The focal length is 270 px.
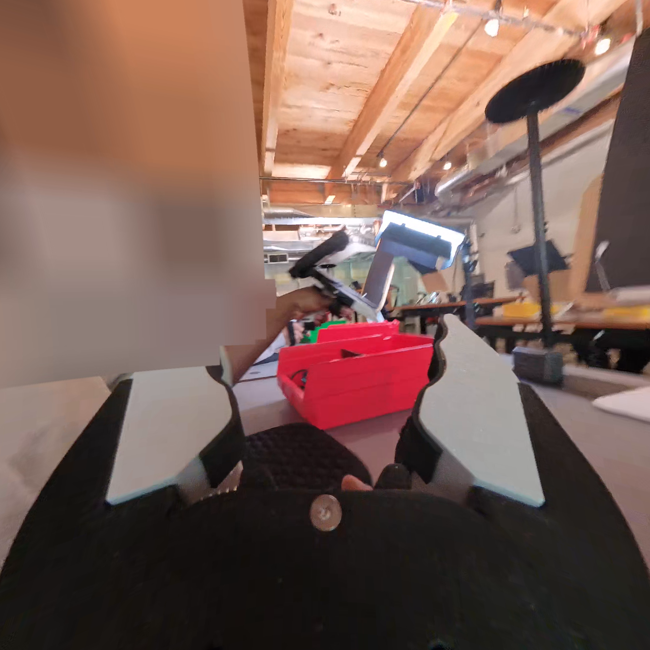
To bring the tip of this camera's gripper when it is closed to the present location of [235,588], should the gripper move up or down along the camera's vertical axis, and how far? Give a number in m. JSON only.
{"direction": "down", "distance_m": 0.048}

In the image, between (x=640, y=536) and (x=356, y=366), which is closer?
(x=640, y=536)

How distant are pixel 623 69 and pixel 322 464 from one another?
3.882 metres

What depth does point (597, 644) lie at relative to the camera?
0.039 meters

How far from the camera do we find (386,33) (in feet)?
8.384

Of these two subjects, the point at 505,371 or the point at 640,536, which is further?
the point at 640,536

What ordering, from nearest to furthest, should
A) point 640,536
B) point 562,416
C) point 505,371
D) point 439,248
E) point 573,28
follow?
point 505,371, point 640,536, point 562,416, point 439,248, point 573,28

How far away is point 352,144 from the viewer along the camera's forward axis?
12.890 ft

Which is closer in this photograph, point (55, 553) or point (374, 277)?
point (55, 553)

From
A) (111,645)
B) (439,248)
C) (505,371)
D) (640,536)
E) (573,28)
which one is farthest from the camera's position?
(573,28)

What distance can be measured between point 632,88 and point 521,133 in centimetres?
353.4

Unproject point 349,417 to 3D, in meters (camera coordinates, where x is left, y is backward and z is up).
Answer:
(-0.036, -0.407, -0.139)

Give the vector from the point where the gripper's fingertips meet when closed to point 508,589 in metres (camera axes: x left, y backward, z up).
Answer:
(-0.028, 0.103, -0.048)

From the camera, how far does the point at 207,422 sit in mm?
71

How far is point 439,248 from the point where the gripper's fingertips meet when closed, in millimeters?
851

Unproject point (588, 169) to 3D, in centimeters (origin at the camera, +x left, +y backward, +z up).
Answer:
(-373.1, -386.5, 220.0)

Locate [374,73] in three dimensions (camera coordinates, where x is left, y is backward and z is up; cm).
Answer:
(-54.7, -298.9, 275.5)

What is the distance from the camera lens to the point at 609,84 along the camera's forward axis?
2394 mm

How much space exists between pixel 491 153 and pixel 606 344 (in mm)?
3050

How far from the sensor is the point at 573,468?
6.2 centimetres

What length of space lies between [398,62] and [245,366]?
3.550m

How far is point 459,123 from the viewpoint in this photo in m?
3.569

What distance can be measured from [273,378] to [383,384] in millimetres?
406

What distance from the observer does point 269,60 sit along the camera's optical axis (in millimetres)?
2432

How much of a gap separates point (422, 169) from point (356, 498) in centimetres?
528.9

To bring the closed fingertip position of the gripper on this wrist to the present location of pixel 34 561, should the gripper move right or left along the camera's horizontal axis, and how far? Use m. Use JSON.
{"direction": "left", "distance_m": 0.049}

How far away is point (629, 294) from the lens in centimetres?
37.7
